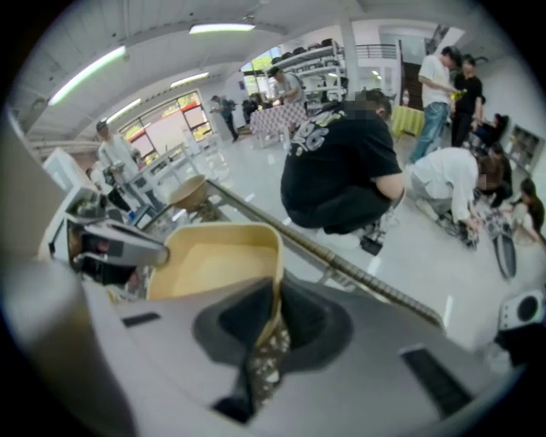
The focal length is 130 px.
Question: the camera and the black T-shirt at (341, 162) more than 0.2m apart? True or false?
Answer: True

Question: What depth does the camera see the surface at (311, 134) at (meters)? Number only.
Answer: 0.43

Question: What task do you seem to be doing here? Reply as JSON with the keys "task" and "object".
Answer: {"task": "holding or moving a container", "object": "yellow plastic tub"}

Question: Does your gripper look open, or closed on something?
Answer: Closed on something

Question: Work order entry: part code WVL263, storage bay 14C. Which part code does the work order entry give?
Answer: WVL263

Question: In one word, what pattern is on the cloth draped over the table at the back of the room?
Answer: Checked

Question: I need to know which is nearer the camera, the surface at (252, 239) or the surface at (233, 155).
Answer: surface at (252, 239)

